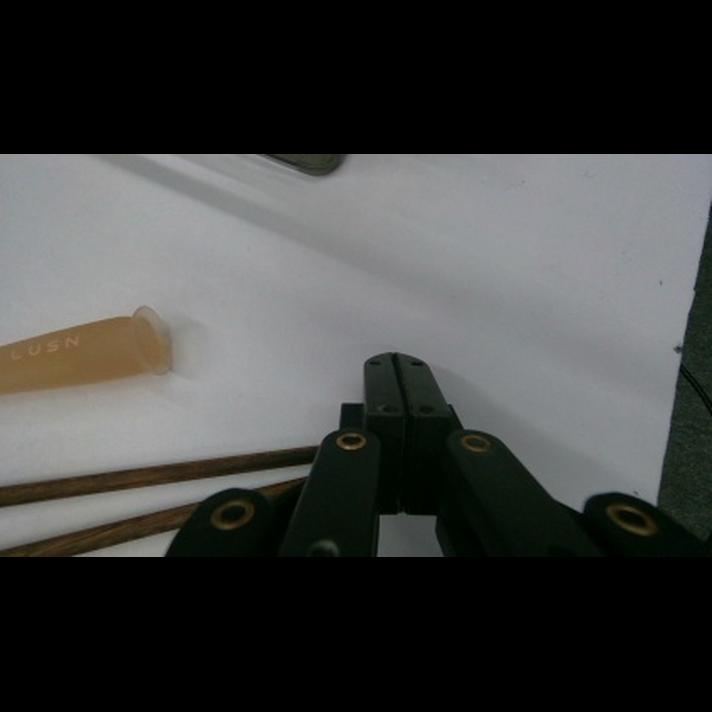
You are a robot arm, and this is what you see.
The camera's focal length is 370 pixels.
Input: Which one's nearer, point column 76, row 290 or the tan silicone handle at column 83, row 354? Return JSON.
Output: {"estimate": "tan silicone handle at column 83, row 354"}
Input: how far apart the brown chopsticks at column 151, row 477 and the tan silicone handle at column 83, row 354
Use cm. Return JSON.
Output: {"estimate_cm": 4.0}
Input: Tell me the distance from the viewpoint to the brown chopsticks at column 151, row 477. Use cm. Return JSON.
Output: {"estimate_cm": 10.7}
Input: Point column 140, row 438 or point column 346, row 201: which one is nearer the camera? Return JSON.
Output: {"estimate": "point column 140, row 438"}
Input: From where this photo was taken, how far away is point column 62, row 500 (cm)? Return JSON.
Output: {"estimate_cm": 10.4}
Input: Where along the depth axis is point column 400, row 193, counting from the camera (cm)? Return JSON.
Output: {"estimate_cm": 14.1}
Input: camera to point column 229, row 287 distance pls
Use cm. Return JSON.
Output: {"estimate_cm": 12.7}
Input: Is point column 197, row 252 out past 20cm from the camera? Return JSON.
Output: {"estimate": false}
